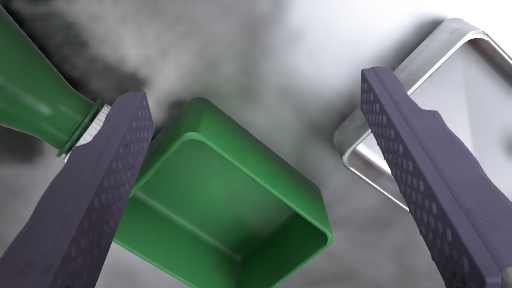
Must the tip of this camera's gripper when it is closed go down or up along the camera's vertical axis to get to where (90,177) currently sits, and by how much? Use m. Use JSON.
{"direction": "down", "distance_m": 0.026}

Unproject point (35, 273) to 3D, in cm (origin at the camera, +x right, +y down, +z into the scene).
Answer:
(-4.4, 2.6, 8.8)

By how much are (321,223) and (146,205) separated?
0.347 feet

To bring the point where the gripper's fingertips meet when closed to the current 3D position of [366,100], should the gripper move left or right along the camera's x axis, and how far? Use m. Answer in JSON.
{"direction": "right", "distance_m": 0.040}

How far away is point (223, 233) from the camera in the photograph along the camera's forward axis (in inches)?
10.97

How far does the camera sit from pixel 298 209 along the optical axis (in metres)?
0.22

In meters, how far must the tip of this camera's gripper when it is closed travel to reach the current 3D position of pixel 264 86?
0.07

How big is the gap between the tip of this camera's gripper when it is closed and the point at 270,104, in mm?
71

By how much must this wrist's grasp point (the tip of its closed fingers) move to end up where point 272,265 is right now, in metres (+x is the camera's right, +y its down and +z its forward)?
(0.010, 0.088, 0.090)

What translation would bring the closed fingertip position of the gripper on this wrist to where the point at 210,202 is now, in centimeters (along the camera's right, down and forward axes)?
(-2.7, 5.3, 9.9)

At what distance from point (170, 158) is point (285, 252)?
86mm

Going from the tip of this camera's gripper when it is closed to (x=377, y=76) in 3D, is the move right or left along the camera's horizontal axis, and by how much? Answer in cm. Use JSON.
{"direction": "right", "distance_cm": 4.3}

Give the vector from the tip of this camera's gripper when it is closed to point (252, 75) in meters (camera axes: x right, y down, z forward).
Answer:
(-0.001, -0.019, 0.062)

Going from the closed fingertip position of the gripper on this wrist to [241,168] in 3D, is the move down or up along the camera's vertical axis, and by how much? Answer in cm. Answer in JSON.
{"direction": "down", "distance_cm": 2.8}

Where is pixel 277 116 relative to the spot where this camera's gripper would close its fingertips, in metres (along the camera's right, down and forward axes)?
(0.012, 0.002, 0.074)

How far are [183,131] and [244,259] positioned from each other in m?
0.12

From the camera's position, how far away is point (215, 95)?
0.23 meters

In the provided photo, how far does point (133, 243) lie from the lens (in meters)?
0.23

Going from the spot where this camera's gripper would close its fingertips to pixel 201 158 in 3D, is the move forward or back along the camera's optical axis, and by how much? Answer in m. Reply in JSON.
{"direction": "forward", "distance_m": 0.083}

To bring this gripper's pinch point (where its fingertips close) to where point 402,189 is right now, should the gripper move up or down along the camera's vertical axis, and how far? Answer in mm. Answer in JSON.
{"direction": "down", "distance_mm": 29}
